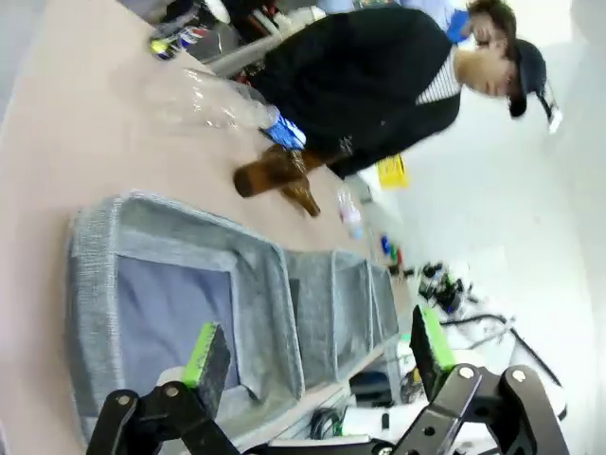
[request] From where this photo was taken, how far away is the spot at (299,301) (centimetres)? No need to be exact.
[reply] 52 centimetres
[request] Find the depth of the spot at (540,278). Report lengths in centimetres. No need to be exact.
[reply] 278 centimetres
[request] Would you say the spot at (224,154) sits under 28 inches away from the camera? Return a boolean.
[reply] true
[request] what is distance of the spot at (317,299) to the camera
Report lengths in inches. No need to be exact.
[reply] 20 inches
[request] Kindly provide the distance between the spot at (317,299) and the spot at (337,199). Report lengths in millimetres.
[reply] 569 millimetres
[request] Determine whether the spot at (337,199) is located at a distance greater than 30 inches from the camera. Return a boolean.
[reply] true
